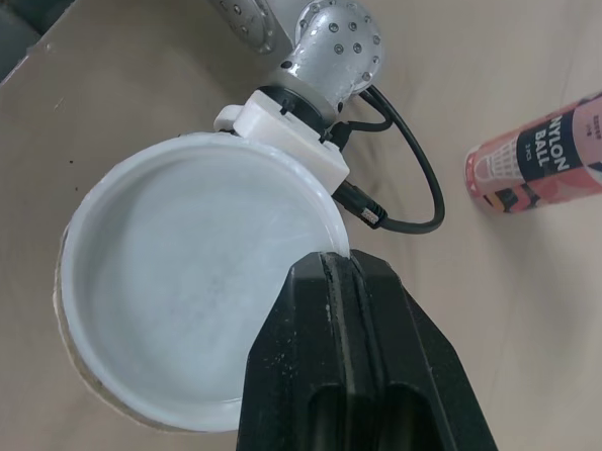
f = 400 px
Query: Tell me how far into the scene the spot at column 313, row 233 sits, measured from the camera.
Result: The camera is 102mm from the spot at column 313, row 233.
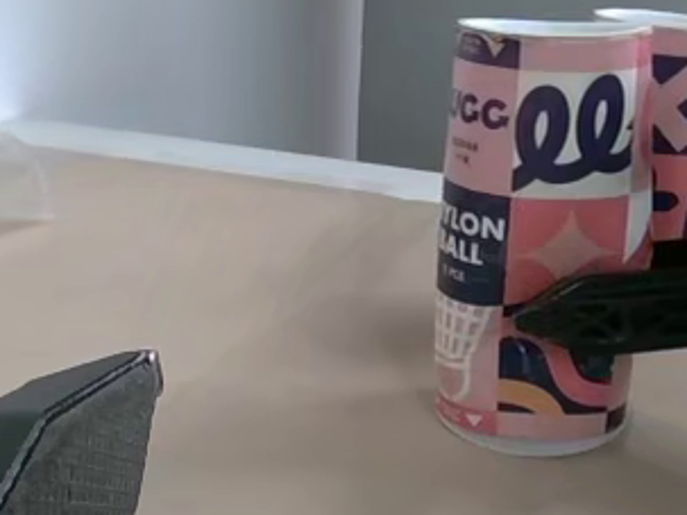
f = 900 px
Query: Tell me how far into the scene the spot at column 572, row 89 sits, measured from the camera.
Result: The camera is 280mm from the spot at column 572, row 89.
